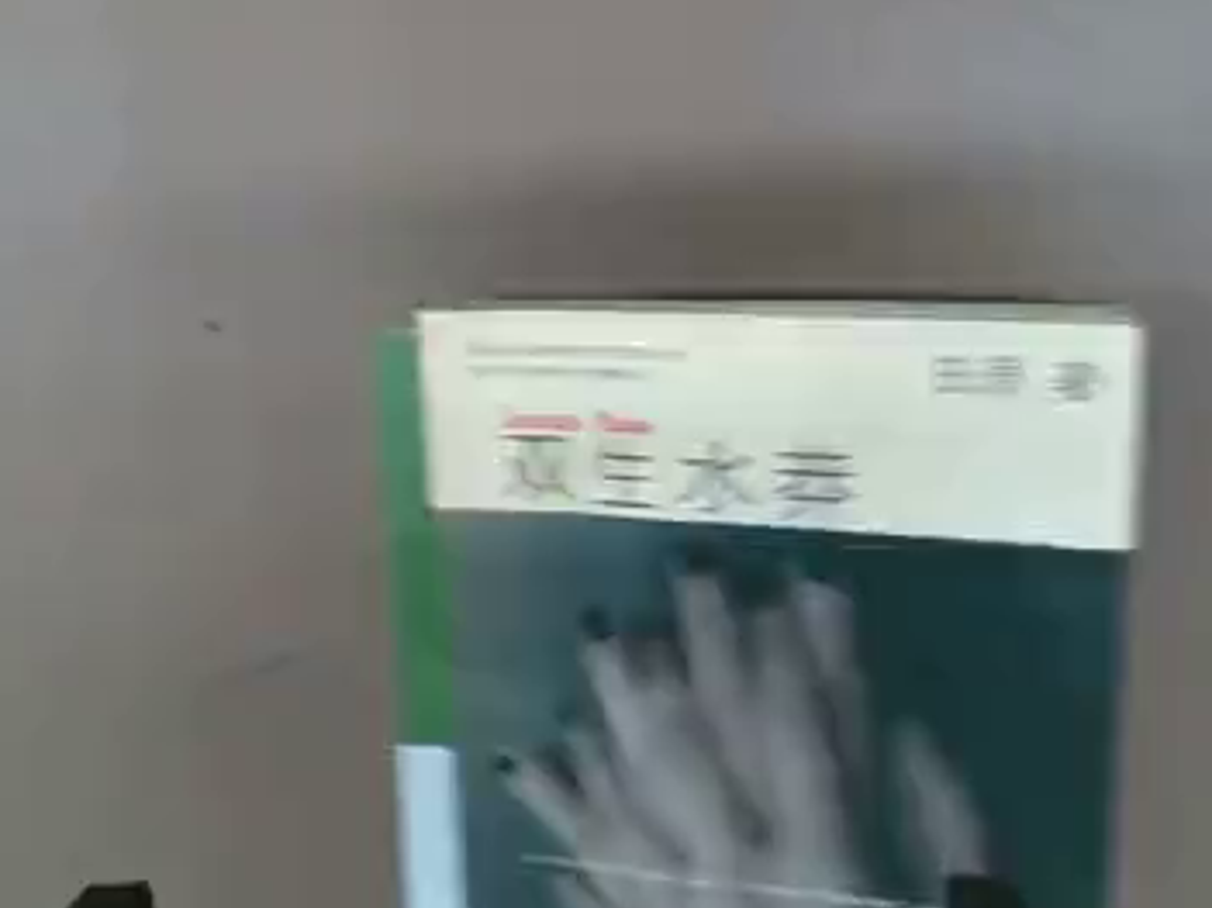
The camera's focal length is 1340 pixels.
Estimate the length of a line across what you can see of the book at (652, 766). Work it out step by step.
Real span ≈ 18.6 cm
Edges: (398, 766), (1113, 766)
Apparent span = 1113 - 398 = 715 px
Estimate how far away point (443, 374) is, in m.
0.33
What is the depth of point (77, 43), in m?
0.40
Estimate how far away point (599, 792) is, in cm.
34.3
